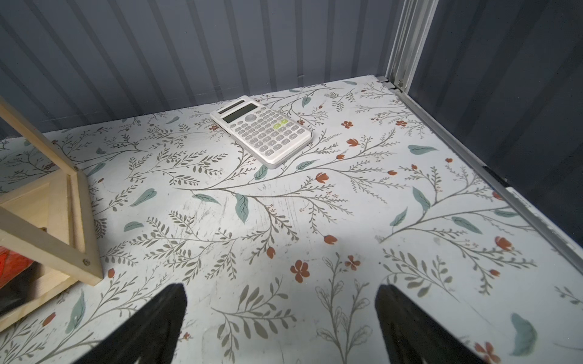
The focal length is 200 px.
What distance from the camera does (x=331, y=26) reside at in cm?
36.7

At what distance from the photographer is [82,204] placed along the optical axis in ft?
0.769

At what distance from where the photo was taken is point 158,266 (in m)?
0.194

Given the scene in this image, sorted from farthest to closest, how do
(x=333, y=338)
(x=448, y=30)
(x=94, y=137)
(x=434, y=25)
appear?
(x=94, y=137) → (x=434, y=25) → (x=448, y=30) → (x=333, y=338)

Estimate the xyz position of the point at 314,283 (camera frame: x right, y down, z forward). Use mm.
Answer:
(27, 82, 171)

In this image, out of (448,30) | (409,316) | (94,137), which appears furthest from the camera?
(94,137)

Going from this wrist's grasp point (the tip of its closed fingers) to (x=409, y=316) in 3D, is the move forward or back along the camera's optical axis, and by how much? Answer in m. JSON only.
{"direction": "back", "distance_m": 0.018}

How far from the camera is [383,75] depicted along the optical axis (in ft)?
1.416

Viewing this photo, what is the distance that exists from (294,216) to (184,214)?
125 millimetres

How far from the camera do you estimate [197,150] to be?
0.305 m

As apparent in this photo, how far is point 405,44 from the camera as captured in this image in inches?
15.04

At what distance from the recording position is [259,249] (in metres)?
0.196

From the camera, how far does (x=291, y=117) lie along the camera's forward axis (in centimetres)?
33.7

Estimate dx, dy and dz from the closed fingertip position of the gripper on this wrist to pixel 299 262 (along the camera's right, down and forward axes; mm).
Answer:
(15, 20, 89)

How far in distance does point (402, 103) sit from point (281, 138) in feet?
0.707

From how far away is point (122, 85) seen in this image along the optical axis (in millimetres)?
384

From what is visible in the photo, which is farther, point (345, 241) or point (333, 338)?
point (345, 241)

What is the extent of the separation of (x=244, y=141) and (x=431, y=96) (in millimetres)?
330

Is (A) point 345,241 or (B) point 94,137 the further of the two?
(B) point 94,137

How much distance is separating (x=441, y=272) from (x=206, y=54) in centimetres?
43.8

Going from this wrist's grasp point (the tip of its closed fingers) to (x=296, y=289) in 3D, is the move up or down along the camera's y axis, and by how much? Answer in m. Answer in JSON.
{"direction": "down", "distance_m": 0.035}

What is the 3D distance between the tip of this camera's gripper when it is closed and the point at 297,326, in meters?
0.079

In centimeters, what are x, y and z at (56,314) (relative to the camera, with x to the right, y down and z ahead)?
(-19.4, 10.9, 17.5)

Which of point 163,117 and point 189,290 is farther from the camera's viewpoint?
point 163,117

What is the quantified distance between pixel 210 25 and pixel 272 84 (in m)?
0.140

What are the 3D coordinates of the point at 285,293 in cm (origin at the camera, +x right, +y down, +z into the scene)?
(0.2, 8.8, 16.9)

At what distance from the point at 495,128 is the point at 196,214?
0.382 m
